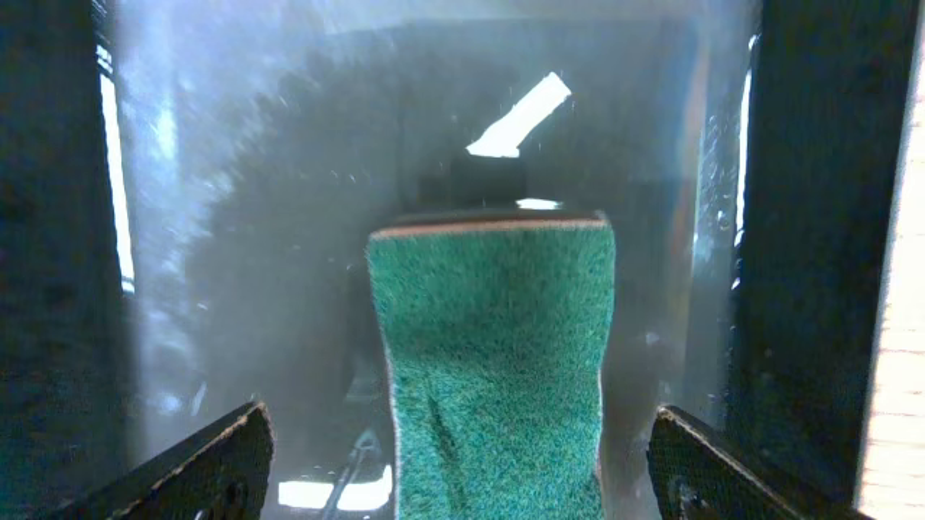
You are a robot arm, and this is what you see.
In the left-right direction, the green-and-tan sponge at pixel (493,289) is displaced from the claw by 8 mm to the right.
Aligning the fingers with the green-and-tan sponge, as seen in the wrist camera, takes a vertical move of 21 mm up.
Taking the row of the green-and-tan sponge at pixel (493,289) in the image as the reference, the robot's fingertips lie below it.
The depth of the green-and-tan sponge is 104 mm.
